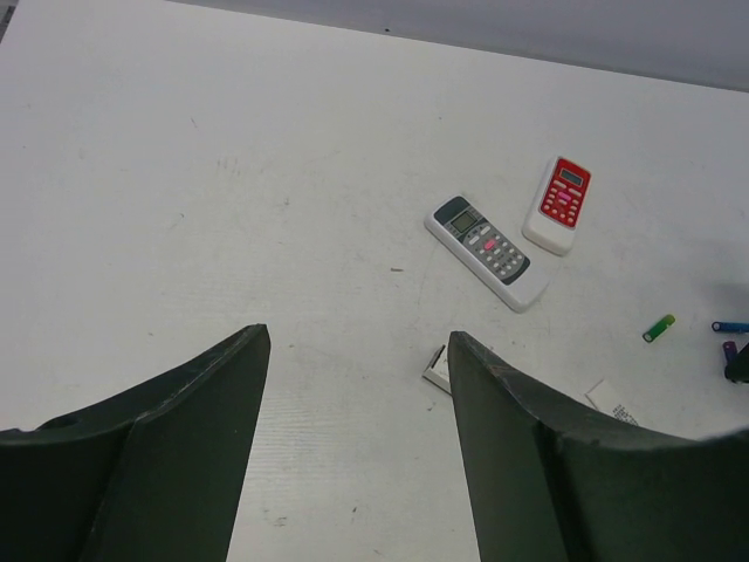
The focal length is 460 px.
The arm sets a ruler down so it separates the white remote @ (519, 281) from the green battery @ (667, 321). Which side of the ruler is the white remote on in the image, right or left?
left
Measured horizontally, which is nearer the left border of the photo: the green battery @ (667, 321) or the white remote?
the white remote
